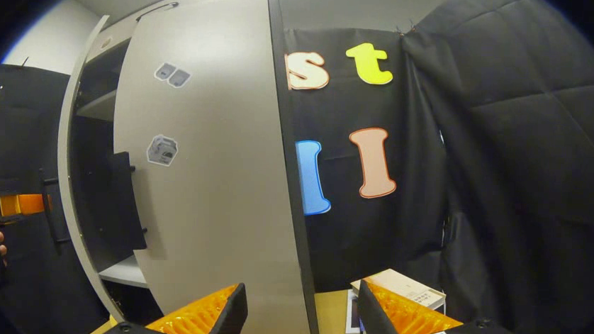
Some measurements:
What's the distance from my viewpoint to the point at x=395, y=178?
=> About 86.2 centimeters
Depth reading at the point at x=384, y=130?
=> About 87.2 centimeters
What margin of depth does the point at x=361, y=59 have over the point at x=154, y=179?
=> About 65.1 centimeters
Distance from camera: which is greater, the point at x=453, y=315 or the point at x=134, y=279?
=> The point at x=453, y=315
